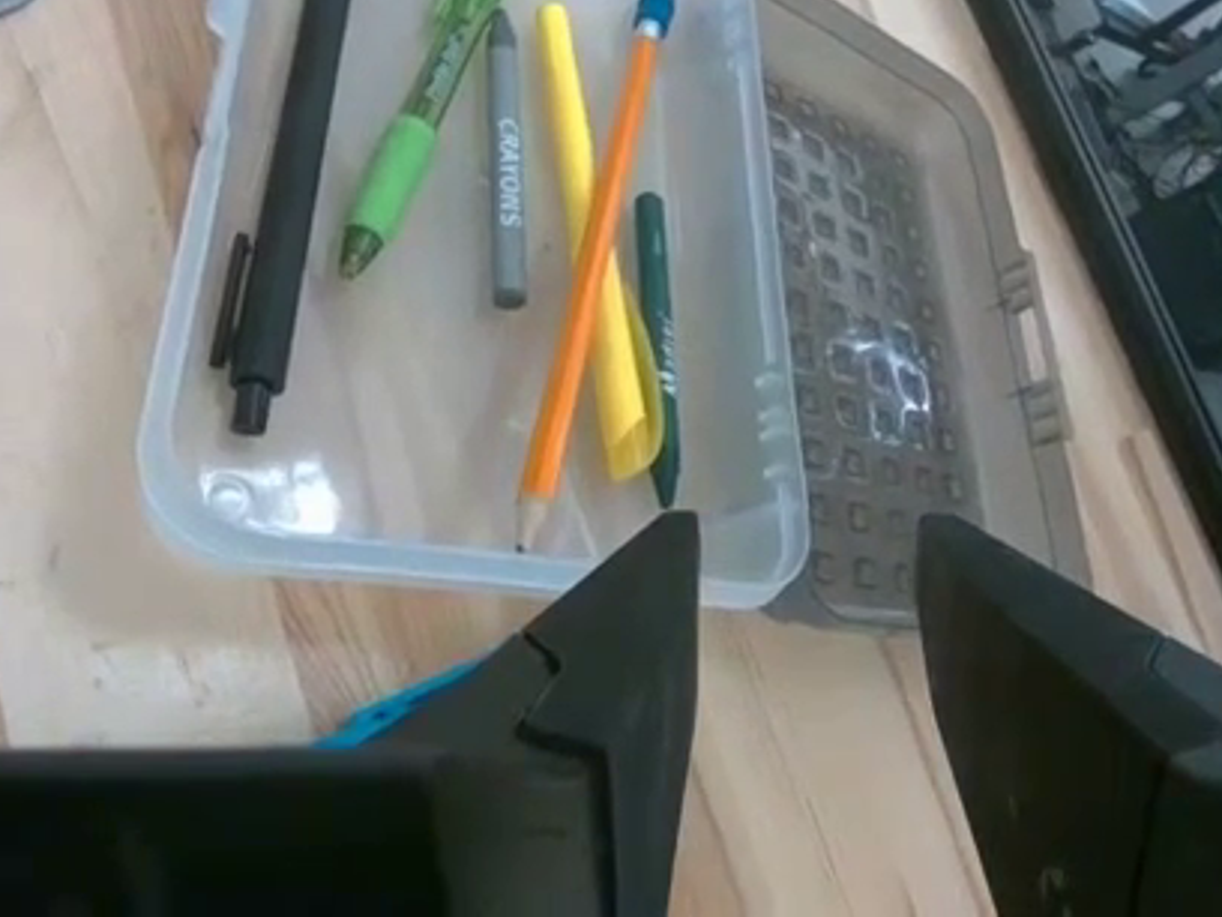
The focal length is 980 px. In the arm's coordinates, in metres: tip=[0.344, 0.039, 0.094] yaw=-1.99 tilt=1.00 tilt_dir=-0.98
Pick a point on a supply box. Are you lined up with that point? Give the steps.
Supply box: pixel (462, 513)
Where the gripper would land if lowered vertically: (394, 670)
Offset right in the image ~ 0.009 m
Offset up in the image ~ 0.034 m
Image right, in the arm's axes = (cos(yaw), sin(yaw)) = (cos(-1.99), sin(-1.99)) = (-0.407, -0.913)
Image up, in the arm's axes = (-sin(yaw), cos(yaw)) = (0.913, -0.407)
Move = offset right * image right + offset up * image up = 0.009 * (-0.407, -0.913) + 0.034 * (0.913, -0.407) = (0.027, -0.022) m
Target = tip + move = (0.344, 0.039) + (0.027, -0.022) = (0.371, 0.017) m
Length of the move = sqrt(0.027**2 + (-0.022)**2) = 0.035 m
Lined up (within 0.02 m)? 0.035 >= 0.02, so no
